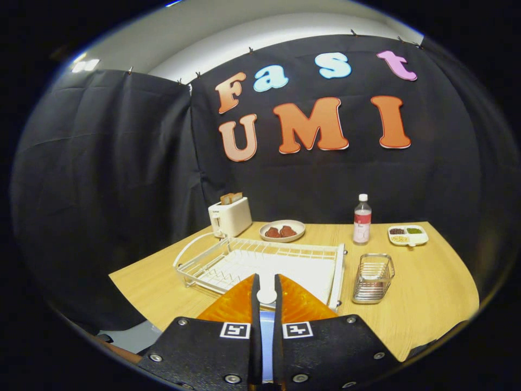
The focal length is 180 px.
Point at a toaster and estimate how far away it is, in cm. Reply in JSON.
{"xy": [230, 216], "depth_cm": 70.4}
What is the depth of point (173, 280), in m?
0.432
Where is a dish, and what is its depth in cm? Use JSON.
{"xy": [293, 224], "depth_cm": 77.1}
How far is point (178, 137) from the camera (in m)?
0.992
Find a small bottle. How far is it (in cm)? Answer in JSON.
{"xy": [362, 210], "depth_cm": 50.4}
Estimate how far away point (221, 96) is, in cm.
94.2
